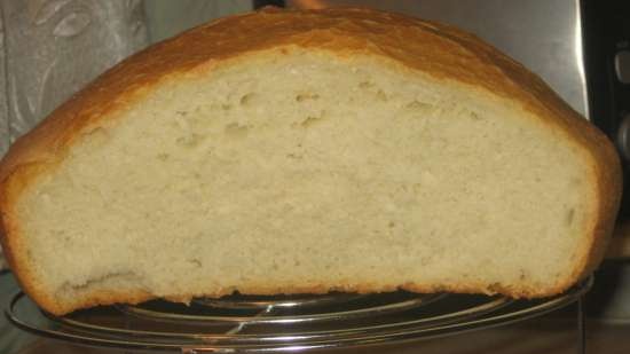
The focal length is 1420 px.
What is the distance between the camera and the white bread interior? 58.4 centimeters.
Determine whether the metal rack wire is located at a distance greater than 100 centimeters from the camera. No.
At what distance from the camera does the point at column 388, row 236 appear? 58.8 centimeters.
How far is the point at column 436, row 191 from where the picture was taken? 57.8 centimeters.
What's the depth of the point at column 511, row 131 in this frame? 56.6 centimeters.
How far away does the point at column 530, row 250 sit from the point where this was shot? 58.0 centimeters.
